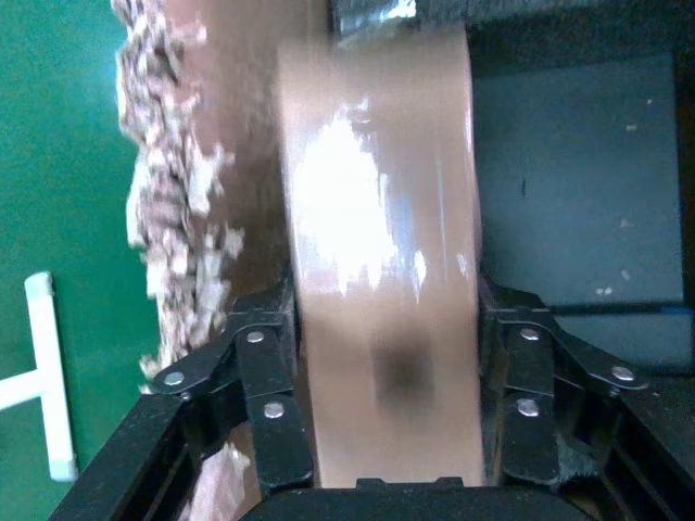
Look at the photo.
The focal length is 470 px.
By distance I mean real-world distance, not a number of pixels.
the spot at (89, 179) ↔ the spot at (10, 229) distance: 7 centimeters
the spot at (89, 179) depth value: 32 centimeters
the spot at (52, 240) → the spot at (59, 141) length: 7 centimeters
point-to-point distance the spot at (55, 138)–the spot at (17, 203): 5 centimeters
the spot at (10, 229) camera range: 33 centimeters
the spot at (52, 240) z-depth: 32 centimeters
